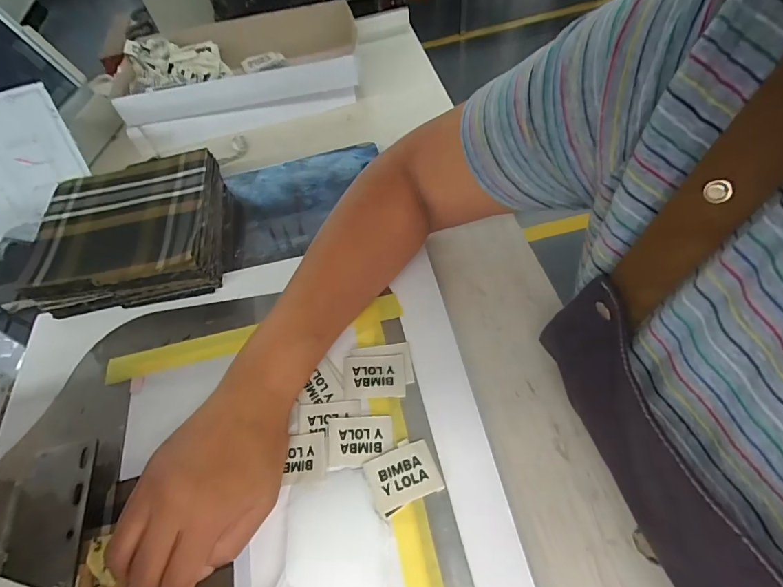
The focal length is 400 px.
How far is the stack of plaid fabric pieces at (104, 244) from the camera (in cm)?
41.5
